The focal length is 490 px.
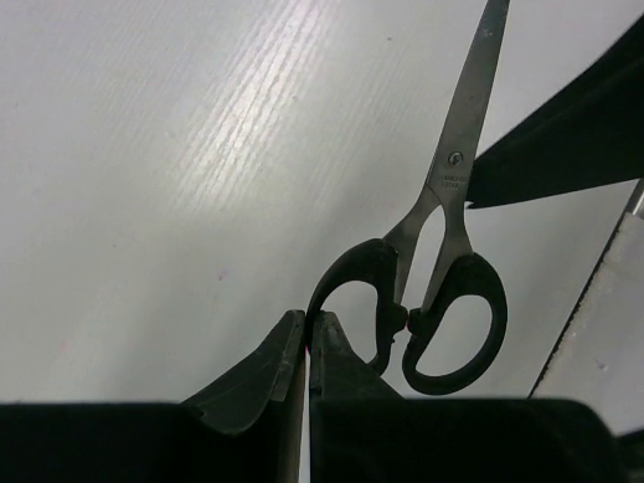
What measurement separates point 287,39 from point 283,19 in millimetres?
13

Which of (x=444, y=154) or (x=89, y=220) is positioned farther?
(x=89, y=220)

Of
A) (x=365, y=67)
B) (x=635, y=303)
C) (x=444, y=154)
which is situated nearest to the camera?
(x=444, y=154)

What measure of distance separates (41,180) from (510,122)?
0.324 metres

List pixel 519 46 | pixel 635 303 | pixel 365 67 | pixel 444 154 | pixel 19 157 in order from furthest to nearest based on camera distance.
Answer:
pixel 635 303 → pixel 519 46 → pixel 365 67 → pixel 19 157 → pixel 444 154

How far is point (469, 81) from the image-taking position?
0.394 ft

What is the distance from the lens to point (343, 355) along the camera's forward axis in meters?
0.103

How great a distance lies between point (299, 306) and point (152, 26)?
0.202 metres

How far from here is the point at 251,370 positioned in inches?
3.73

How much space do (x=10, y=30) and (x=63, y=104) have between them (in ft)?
0.161

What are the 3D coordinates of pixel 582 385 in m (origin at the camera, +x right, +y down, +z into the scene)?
(0.215, 0.119, 0.389)

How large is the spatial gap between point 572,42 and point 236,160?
27.2 cm

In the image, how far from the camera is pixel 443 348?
36.3 centimetres

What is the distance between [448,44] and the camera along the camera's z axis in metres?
0.352

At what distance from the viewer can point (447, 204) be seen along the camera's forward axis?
12.8cm

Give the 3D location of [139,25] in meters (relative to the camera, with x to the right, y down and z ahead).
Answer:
(-0.113, -0.133, 0.306)

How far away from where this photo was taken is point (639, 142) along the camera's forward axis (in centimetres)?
11.8

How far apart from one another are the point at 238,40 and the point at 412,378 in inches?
10.04

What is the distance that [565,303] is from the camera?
386 mm

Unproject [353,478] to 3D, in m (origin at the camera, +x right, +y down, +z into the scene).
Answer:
(0.002, 0.015, 0.030)

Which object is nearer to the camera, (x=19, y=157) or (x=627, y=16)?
(x=19, y=157)

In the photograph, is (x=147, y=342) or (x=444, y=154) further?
(x=147, y=342)

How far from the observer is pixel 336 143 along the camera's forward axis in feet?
1.107
